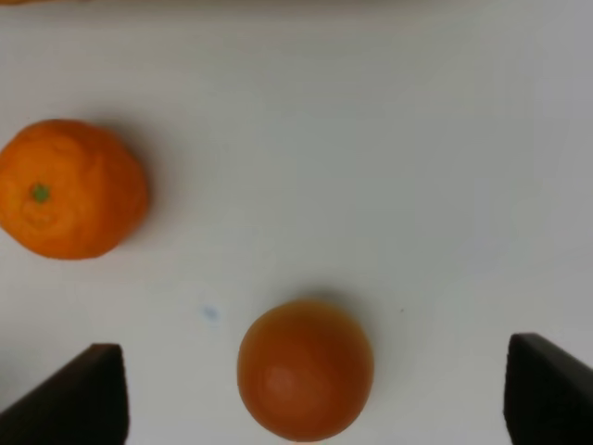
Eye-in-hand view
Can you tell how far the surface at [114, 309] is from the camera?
32cm.

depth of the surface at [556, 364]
10cm.

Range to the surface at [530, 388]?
11cm.

